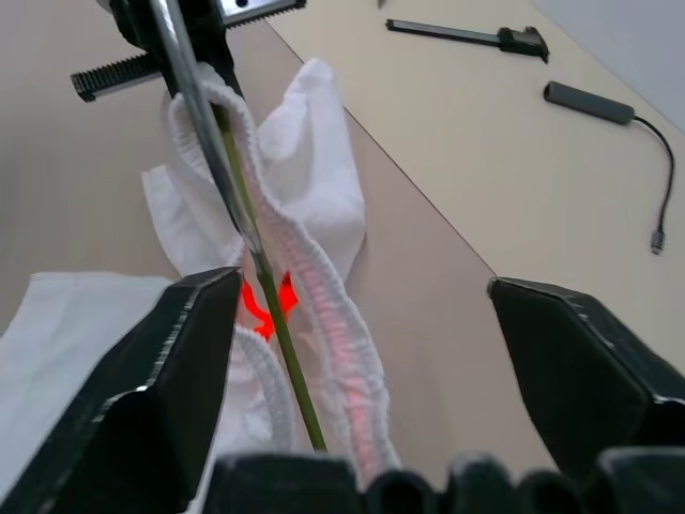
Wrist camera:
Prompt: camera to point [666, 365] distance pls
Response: Maybe 6.1 cm.

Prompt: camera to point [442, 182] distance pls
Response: Maybe 41.7 cm.

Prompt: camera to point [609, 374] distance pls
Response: Maybe 6.2 cm.

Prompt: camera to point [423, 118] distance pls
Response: Maybe 45.6 cm.

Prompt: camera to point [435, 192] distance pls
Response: Maybe 40.7 cm.

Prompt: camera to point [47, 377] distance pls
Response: Maybe 26.9 cm.

